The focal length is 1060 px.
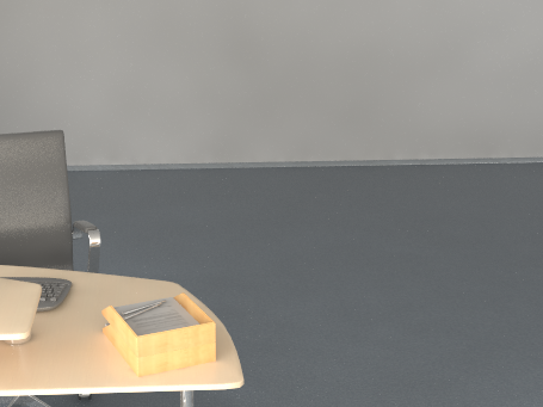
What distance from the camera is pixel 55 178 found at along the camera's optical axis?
405 centimetres

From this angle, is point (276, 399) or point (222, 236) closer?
point (276, 399)

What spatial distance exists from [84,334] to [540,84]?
5.12 m

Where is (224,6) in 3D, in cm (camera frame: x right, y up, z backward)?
(-31, 132, -703)

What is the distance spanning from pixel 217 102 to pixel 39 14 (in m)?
1.33

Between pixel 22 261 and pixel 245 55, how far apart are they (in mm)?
3412

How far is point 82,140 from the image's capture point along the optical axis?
7220mm

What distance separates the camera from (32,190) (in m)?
4.01

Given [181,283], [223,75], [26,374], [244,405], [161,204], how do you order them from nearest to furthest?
[26,374]
[244,405]
[181,283]
[161,204]
[223,75]

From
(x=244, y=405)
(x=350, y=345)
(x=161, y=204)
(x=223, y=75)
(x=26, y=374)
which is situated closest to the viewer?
(x=26, y=374)

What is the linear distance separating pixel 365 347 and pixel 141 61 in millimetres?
3156

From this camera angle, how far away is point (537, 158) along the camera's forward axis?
24.8 feet

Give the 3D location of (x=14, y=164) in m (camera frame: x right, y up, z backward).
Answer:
(-0.98, 0.15, -4.00)

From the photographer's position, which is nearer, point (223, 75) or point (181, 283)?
point (181, 283)

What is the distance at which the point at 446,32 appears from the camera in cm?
723

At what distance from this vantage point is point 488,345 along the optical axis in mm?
4728

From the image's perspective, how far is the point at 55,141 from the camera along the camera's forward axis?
4053 mm

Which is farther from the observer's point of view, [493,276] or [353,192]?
[353,192]

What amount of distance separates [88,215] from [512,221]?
2.52 meters

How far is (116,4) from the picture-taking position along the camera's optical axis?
6.96 meters

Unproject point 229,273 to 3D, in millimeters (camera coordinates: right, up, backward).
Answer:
(-217, -362, -5484)

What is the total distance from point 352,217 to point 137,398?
246 cm

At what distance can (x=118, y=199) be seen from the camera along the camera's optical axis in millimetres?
6641
